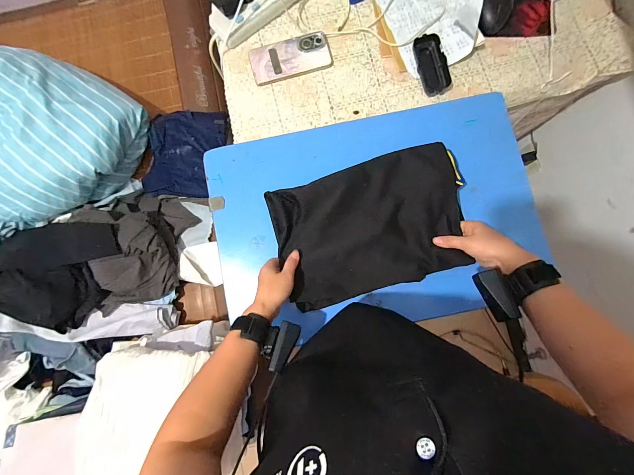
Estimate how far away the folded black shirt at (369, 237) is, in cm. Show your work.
Edge pixels: (275, 236), (464, 181)
True span: about 35.3 cm
Span in pixels = sqrt((464 - 275)^2 + (236 - 181)^2) = 197 px
Focal length: about 290 px
Distance = focal length * true span / span in pixels = 290 * 35.3 / 197 = 52.0 cm
